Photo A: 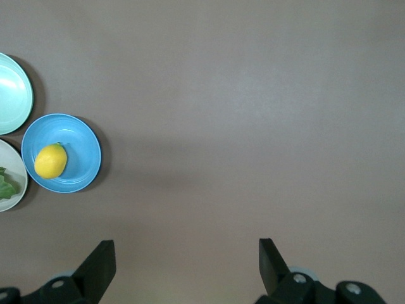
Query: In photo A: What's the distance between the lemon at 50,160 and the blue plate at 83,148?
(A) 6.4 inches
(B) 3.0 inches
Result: (B) 3.0 inches
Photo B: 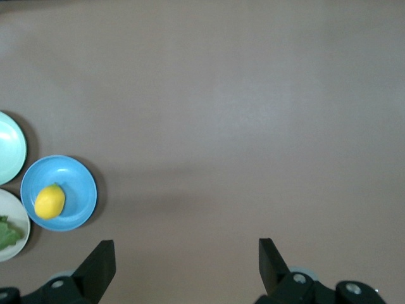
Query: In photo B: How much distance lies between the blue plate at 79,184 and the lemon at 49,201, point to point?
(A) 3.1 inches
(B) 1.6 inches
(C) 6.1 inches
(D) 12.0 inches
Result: (A) 3.1 inches
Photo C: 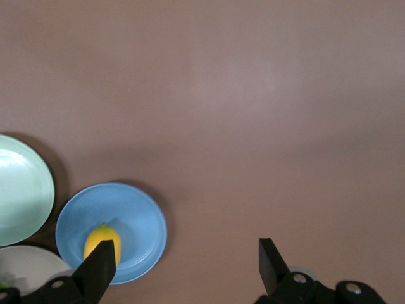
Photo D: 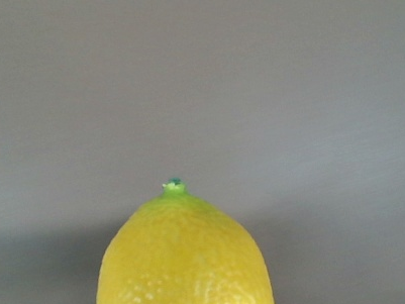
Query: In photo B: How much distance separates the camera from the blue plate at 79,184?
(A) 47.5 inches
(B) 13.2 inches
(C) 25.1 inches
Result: (C) 25.1 inches
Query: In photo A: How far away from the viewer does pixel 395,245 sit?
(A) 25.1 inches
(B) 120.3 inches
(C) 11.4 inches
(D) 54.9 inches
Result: (A) 25.1 inches
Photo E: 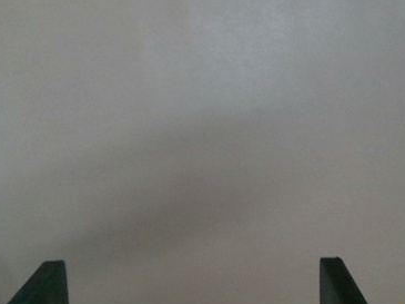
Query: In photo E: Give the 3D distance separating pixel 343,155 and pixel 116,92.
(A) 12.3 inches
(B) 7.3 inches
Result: (A) 12.3 inches
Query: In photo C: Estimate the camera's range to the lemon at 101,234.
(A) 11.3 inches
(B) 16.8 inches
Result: (B) 16.8 inches
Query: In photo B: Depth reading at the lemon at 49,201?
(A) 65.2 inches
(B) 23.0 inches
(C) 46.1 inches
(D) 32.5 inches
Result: (B) 23.0 inches
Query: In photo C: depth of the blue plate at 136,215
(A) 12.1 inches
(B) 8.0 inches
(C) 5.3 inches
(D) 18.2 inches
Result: (D) 18.2 inches
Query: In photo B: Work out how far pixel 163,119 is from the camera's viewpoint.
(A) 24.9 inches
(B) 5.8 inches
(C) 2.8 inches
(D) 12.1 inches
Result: (A) 24.9 inches
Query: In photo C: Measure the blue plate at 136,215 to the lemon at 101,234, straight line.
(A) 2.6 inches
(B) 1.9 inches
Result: (A) 2.6 inches
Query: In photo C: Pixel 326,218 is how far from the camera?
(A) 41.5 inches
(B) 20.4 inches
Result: (B) 20.4 inches
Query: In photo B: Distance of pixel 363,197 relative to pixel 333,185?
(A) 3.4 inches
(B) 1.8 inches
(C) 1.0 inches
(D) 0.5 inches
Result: (A) 3.4 inches
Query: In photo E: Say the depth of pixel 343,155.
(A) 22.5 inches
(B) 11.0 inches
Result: (A) 22.5 inches
